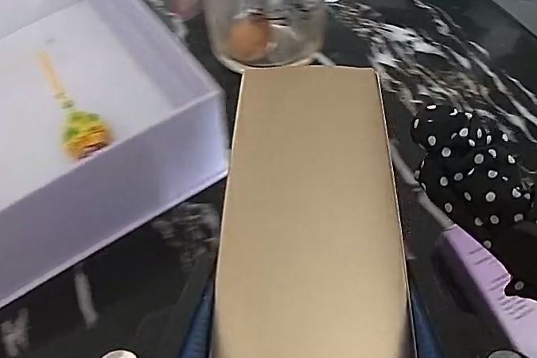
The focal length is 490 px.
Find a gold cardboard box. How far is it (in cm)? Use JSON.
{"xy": [310, 327], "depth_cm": 10.0}
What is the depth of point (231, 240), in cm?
11.5
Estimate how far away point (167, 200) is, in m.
0.239
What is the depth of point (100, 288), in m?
0.211
